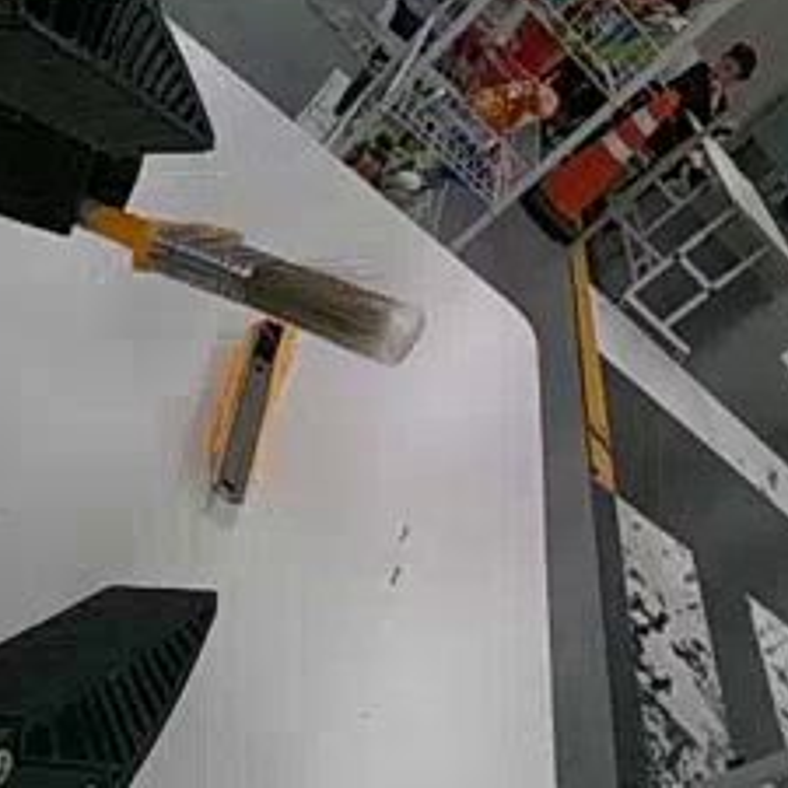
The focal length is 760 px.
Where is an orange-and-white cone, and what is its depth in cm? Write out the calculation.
Location: (590, 173)
Edges: (556, 209), (654, 99)
Size in the image = sqrt((654 - 556)**2 + (209 - 99)**2) = 147 px
Real size ~ 61.6 cm
Distance from the camera = focal length * real size / size in the image = 760 * 61.6 / 147 = 318.5 cm
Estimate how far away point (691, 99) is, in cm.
371.8
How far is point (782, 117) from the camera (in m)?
6.326
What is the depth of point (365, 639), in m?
0.432
